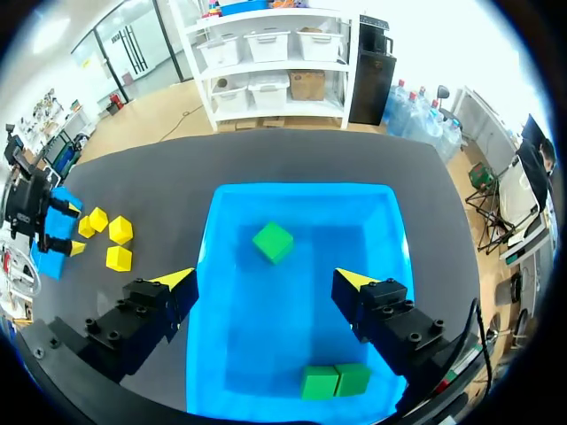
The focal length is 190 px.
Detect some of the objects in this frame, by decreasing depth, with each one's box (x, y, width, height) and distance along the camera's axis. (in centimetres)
- white shelf: [214, 93, 130, 28]; 127.3 cm
- white storage bin: [212, 77, 37, 35]; 119.0 cm
- white storage bin: [248, 71, 42, 38]; 115.2 cm
- large plastic water bottle: [386, 91, 31, 45]; 108.6 cm
- large plastic water bottle: [382, 79, 26, 44]; 100.6 cm
- white shelf: [200, 53, 150, 27]; 94.6 cm
- yellow cube: [109, 216, 24, 29]; 21.2 cm
- yellow cube: [106, 246, 26, 26]; 19.1 cm
- green cube: [252, 222, 41, 42]; 18.0 cm
- blue plastic tray: [187, 183, 227, 241]; 16.3 cm

